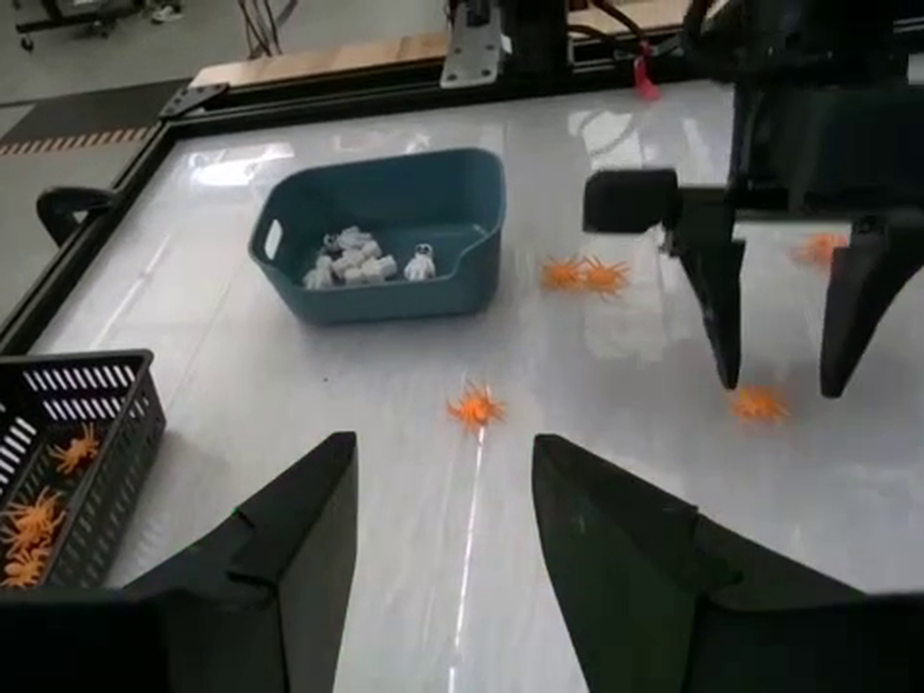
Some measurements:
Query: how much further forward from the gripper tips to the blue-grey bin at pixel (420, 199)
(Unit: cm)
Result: 34.1
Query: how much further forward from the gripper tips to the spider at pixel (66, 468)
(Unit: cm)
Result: 21.9
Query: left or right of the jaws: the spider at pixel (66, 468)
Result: left
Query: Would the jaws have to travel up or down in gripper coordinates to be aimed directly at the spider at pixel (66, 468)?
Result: down
